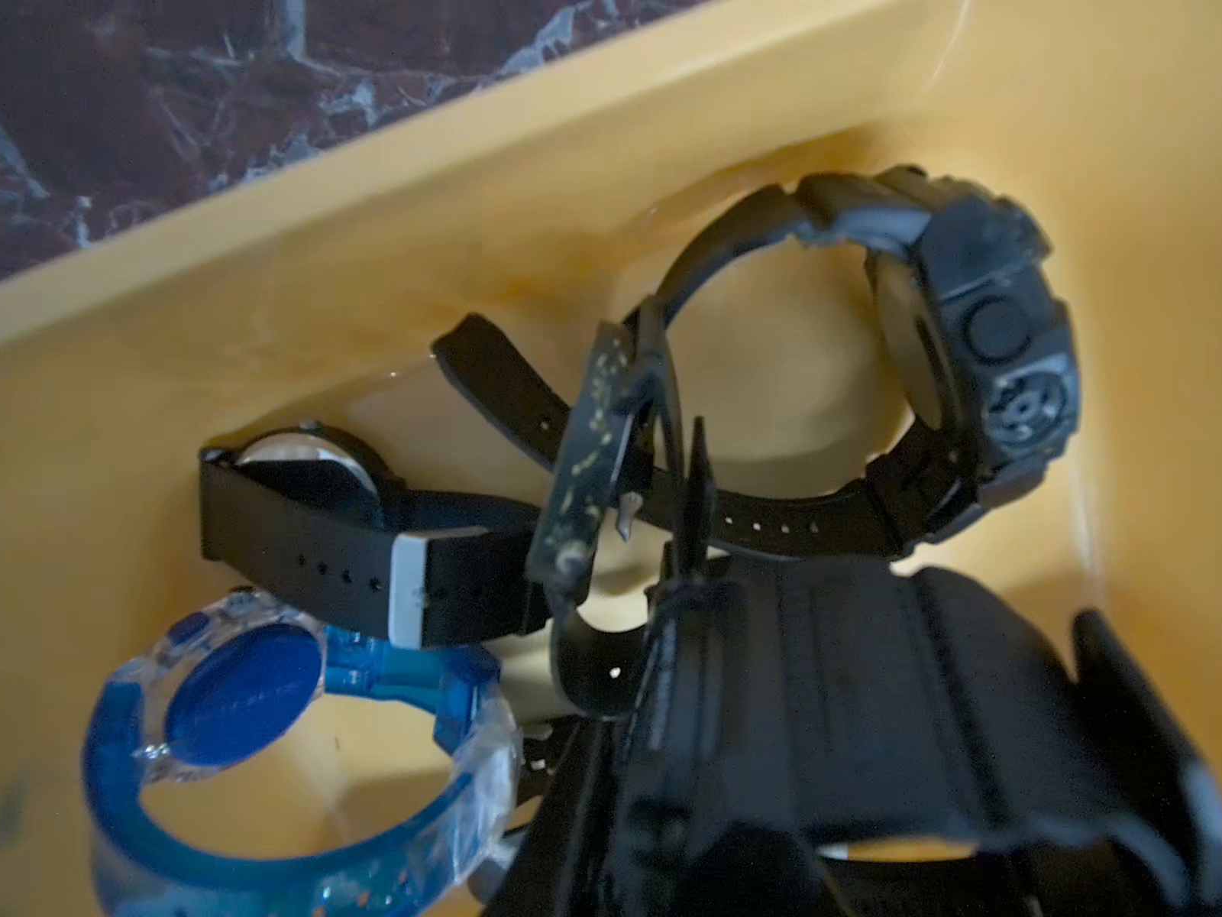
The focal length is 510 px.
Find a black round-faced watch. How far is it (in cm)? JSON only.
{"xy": [399, 565], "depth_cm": 9.5}
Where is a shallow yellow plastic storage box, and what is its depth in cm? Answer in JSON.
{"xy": [1194, 135], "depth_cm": 8.2}
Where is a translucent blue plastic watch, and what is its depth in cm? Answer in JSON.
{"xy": [211, 695], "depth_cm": 10.6}
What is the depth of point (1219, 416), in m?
0.099
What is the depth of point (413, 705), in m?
0.133
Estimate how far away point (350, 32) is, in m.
0.112
